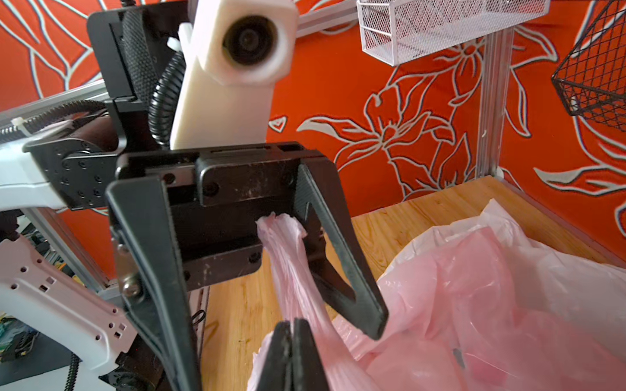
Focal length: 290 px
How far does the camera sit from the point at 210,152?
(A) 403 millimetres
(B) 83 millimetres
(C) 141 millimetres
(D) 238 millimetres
(C) 141 millimetres
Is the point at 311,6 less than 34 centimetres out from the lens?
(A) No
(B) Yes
(A) No
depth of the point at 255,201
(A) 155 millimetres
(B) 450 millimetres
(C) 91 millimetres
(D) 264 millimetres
(A) 155 millimetres
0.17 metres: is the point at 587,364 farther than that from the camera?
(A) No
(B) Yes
(B) Yes
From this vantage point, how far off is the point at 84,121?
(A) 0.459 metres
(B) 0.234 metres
(B) 0.234 metres
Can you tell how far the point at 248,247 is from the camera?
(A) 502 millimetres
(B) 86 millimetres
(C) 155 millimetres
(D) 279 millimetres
(C) 155 millimetres
